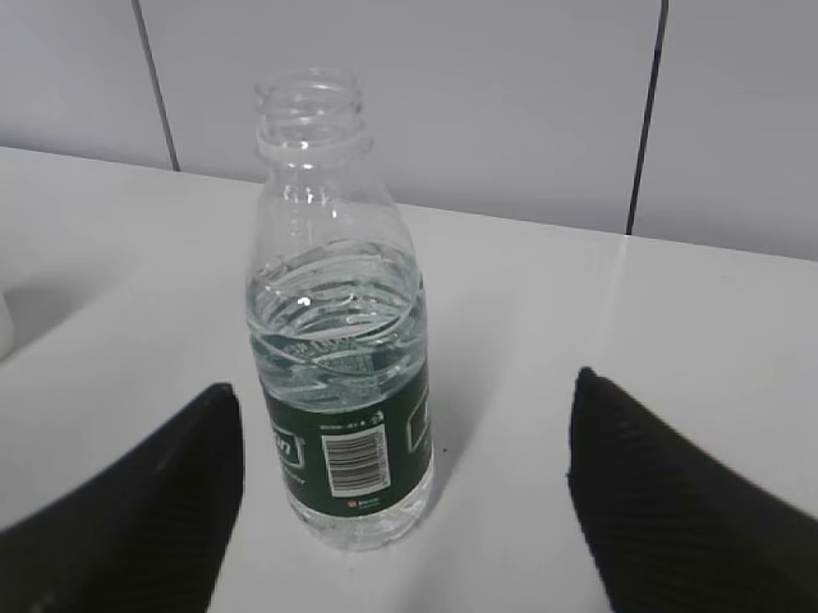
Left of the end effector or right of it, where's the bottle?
left
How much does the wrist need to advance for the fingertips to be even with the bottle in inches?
approximately 2.9 inches
